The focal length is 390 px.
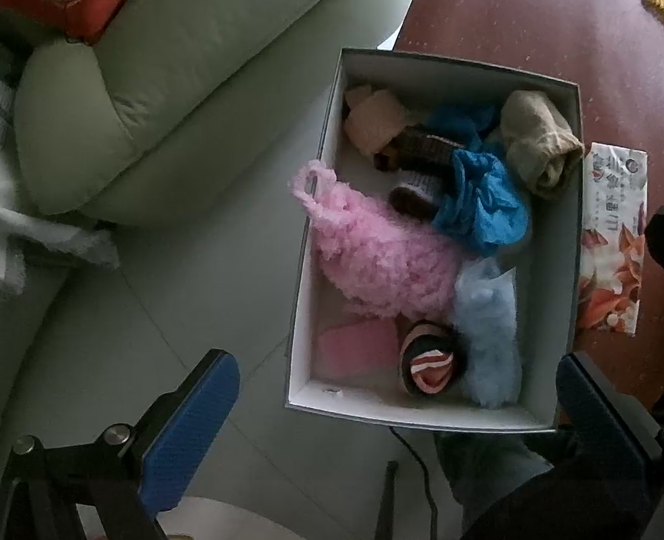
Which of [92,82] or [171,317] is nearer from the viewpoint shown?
[92,82]

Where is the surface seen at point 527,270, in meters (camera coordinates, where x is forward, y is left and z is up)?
(0.321, -0.178, -0.002)

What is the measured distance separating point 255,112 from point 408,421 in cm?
67.5

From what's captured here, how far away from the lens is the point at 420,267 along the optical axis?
11.14 inches

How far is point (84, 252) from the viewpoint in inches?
29.25

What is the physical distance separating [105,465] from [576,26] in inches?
21.39

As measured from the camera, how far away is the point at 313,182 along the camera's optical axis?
0.866 feet

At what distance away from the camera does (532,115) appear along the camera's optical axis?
246mm

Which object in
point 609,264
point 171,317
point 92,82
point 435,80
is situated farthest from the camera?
point 171,317

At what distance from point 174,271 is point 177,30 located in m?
0.620

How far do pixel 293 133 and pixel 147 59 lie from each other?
0.475 metres

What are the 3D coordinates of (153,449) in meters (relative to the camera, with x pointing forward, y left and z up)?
(0.072, 0.041, -0.039)

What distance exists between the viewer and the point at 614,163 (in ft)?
0.765

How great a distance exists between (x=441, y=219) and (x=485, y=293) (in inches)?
2.57

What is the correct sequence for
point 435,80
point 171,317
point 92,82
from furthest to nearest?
point 171,317, point 92,82, point 435,80

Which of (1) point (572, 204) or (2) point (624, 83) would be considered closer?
(1) point (572, 204)

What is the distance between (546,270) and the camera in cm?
29.0

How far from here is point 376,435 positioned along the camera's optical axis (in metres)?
0.867

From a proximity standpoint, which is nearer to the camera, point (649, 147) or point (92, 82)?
point (649, 147)

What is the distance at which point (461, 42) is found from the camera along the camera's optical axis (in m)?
0.351

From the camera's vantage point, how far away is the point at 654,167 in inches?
11.94

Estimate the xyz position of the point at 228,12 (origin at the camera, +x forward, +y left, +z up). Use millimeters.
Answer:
(518, 191, 415)

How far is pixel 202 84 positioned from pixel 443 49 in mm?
420
